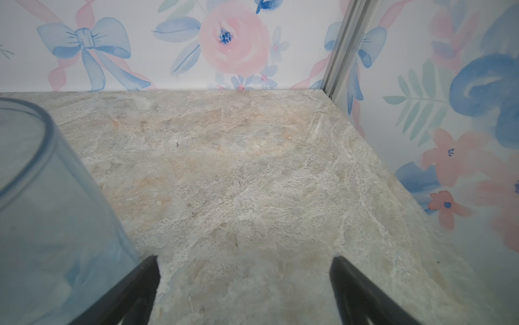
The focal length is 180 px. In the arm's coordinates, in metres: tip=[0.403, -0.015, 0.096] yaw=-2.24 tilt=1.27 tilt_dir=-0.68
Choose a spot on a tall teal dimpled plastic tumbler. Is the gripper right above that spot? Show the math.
Tall teal dimpled plastic tumbler: at (40, 191)
Where the gripper would land: (242, 304)
Gap right in the image ≈ -0.076 m
Gap up in the image ≈ 0.005 m
Image right, in the arm's axes = (cos(yaw), sin(yaw)) = (cos(-2.24), sin(-2.24)) = (-0.620, -0.784)
Image up, in the arm's axes = (-sin(yaw), cos(yaw)) = (0.784, -0.620)
Move = gap right × image right + gap up × image up = -0.076 × (-0.620, -0.784) + 0.005 × (0.784, -0.620) = (0.051, 0.056) m
Goal = tip + move = (0.403, -0.015) + (0.051, 0.056) = (0.454, 0.041) m
Length of the move = √(0.051² + 0.056²) = 0.076 m
Lined up (within 0.02 m)? 0.076 ≥ 0.02, so no
